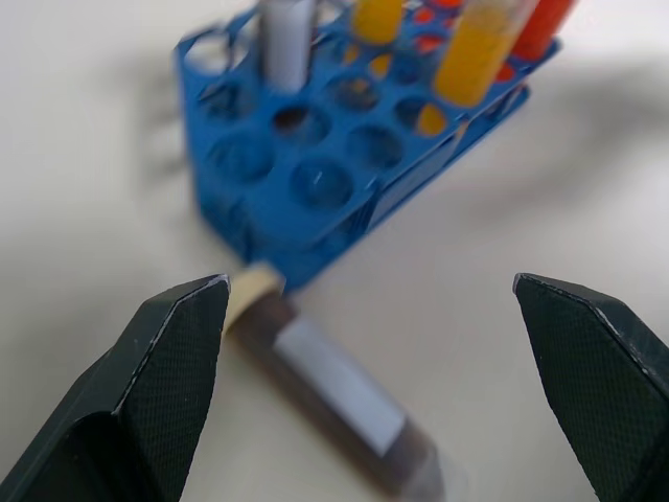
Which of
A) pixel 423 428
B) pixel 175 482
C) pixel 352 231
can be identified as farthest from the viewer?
pixel 352 231

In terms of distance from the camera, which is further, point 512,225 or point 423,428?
point 512,225

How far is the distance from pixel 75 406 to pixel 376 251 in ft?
0.572

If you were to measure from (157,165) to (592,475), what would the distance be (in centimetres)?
21.7

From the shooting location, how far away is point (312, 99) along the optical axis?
19.9 cm

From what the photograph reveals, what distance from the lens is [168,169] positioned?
0.710 ft

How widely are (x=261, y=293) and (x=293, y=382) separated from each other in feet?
0.122

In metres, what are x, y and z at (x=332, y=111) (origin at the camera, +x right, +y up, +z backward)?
(0.000, 0.067, -0.197)

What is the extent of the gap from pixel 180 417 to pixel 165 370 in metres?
0.010

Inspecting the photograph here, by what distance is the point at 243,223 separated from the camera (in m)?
0.171

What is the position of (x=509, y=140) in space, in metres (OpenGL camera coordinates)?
(0.121, 0.076, -0.281)

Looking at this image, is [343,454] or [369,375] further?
[369,375]

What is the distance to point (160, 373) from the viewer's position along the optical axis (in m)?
0.065

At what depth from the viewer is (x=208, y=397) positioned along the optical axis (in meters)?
0.085

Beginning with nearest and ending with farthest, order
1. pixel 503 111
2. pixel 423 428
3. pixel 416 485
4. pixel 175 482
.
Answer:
pixel 175 482
pixel 416 485
pixel 423 428
pixel 503 111

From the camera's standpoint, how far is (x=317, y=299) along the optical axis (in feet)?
0.651

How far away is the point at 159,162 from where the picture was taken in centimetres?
21.7

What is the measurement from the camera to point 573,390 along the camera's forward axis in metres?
0.078

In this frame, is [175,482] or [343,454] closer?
[175,482]

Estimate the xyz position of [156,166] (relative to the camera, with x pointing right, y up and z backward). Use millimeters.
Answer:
(-93, 44, -216)

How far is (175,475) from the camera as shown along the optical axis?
0.224 feet

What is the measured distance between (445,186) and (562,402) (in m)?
0.186

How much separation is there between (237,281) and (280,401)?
52 mm
